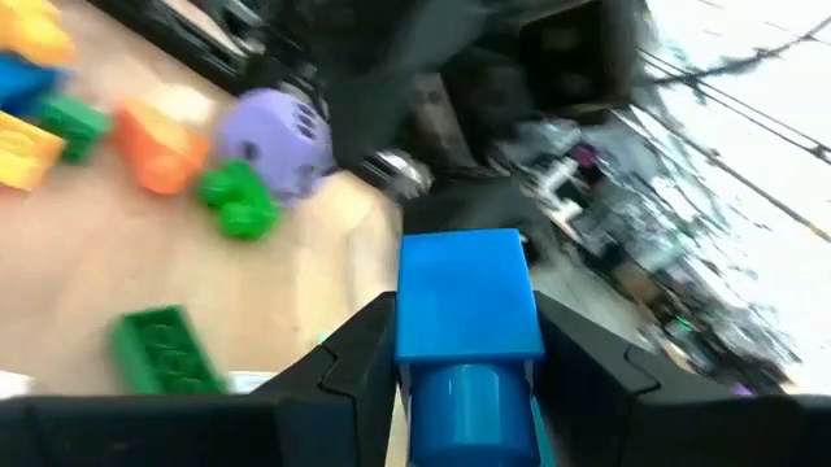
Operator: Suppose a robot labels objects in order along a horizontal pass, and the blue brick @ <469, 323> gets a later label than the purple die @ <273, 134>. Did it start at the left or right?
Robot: Left.
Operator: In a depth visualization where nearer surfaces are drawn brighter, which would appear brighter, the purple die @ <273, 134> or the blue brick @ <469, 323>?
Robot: The blue brick.
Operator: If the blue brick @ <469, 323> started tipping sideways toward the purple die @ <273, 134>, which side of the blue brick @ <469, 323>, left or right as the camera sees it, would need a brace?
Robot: Left.
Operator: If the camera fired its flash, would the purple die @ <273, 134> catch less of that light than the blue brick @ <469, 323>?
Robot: Yes.
